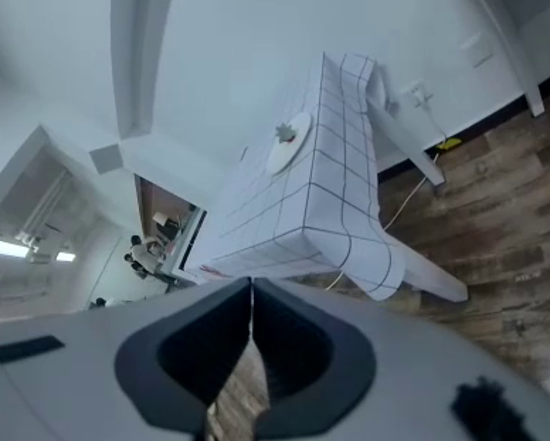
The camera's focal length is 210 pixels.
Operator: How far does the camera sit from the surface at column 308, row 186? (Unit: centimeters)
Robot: approximately 30.0 cm
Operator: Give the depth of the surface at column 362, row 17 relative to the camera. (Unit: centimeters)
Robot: approximately 43.1 cm
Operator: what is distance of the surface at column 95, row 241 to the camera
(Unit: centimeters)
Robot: approximately 391.2 cm
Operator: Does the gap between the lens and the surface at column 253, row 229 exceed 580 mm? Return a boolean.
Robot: false
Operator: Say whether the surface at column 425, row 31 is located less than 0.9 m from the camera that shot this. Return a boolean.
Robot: true
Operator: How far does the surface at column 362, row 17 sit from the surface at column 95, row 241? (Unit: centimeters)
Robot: approximately 559.5 cm
